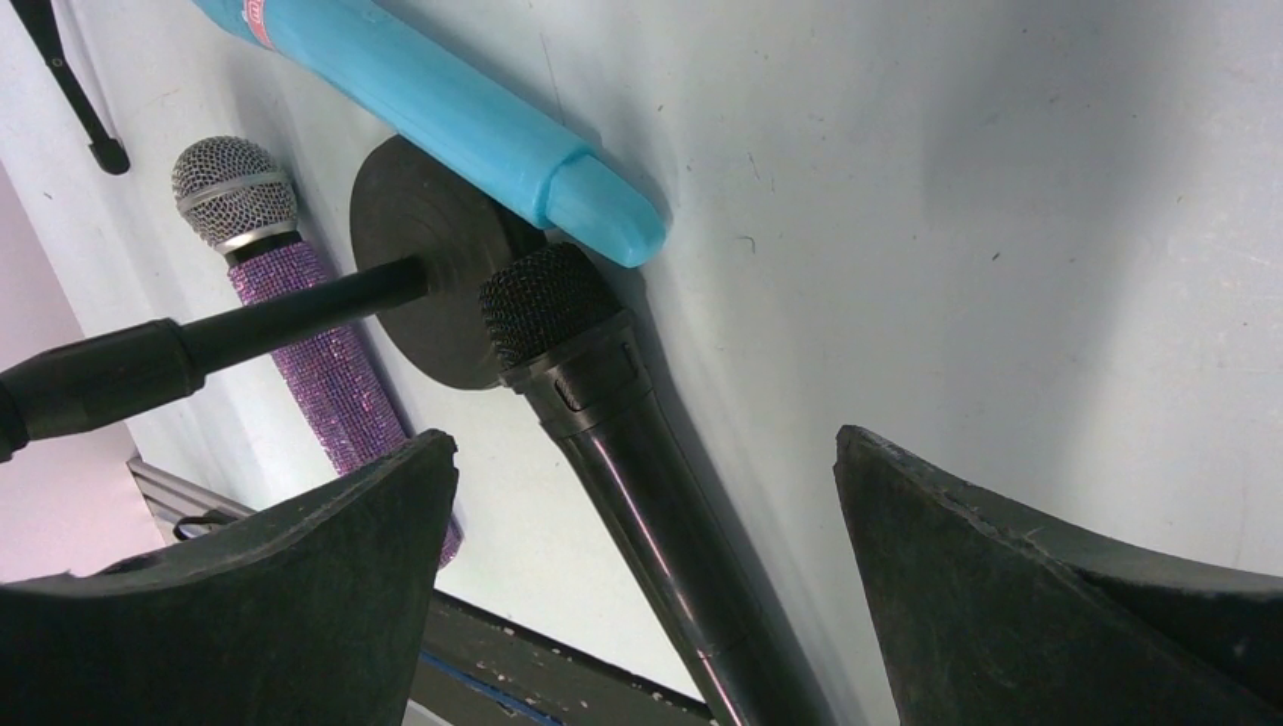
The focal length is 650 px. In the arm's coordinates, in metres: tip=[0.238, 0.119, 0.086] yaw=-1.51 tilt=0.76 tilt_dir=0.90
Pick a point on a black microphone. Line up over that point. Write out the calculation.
Black microphone: at (559, 321)
Spot straight below the gripper: (781, 344)
Gap right in the picture: about -0.058 m
Gap up in the picture: about 0.008 m
Picture right, in the arm's axes = (cos(yaw), sin(yaw)) = (cos(-1.51), sin(-1.51)) = (0.061, -0.998)
Picture up, in the arm's axes = (-sin(yaw), cos(yaw)) = (0.998, 0.061)
Move = gap right * picture right + gap up * picture up = -0.058 * (0.061, -0.998) + 0.008 * (0.998, 0.061) = (0.004, 0.058) m
Target = tip + move = (0.238, 0.119) + (0.004, 0.058) = (0.242, 0.177) m
Distance to move = sqrt(0.004^2 + 0.058^2) = 0.058 m
Lined up already (within 0.02 m)? 0.058 >= 0.02, so no
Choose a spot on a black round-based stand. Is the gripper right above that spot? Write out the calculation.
Black round-based stand: at (425, 218)
Spot straight below the gripper: (781, 344)
Gap right in the picture: about -0.140 m
Gap up in the picture: about 0.029 m
Picture right, in the arm's axes = (cos(yaw), sin(yaw)) = (cos(-1.51), sin(-1.51)) = (0.061, -0.998)
Picture up, in the arm's axes = (-sin(yaw), cos(yaw)) = (0.998, 0.061)
Move = gap right * picture right + gap up * picture up = -0.140 * (0.061, -0.998) + 0.029 * (0.998, 0.061) = (0.020, 0.141) m
Target = tip + move = (0.238, 0.119) + (0.020, 0.141) = (0.258, 0.260) m
Distance to move = sqrt(0.020^2 + 0.141^2) = 0.142 m
Lined up (within 0.02 m)? 0.142 >= 0.02, so no
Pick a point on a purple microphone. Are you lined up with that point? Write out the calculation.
Purple microphone: at (233, 189)
Spot straight below the gripper: (781, 344)
Gap right in the picture: about -0.257 m
Gap up in the picture: about 0.032 m
Picture right, in the arm's axes = (cos(yaw), sin(yaw)) = (cos(-1.51), sin(-1.51)) = (0.061, -0.998)
Picture up, in the arm's axes = (-sin(yaw), cos(yaw)) = (0.998, 0.061)
Move = gap right * picture right + gap up * picture up = -0.257 * (0.061, -0.998) + 0.032 * (0.998, 0.061) = (0.016, 0.258) m
Target = tip + move = (0.238, 0.119) + (0.016, 0.258) = (0.254, 0.377) m
Distance to move = sqrt(0.016^2 + 0.258^2) = 0.258 m
Lined up (within 0.02 m)? 0.258 >= 0.02, so no
